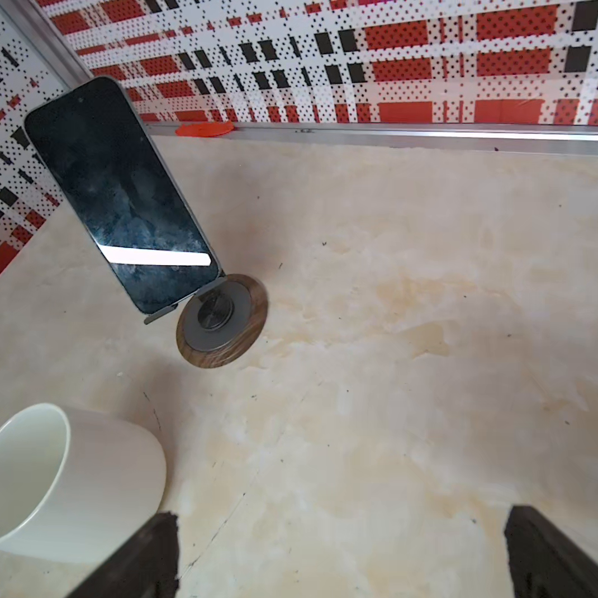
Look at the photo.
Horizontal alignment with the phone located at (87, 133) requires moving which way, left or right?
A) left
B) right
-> A
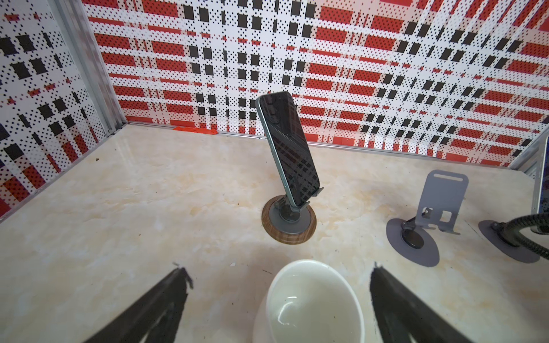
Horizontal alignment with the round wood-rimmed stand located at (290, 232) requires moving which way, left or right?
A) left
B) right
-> B
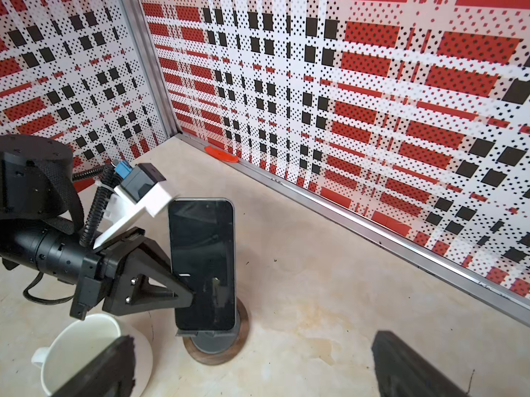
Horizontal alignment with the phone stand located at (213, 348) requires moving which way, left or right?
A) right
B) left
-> B
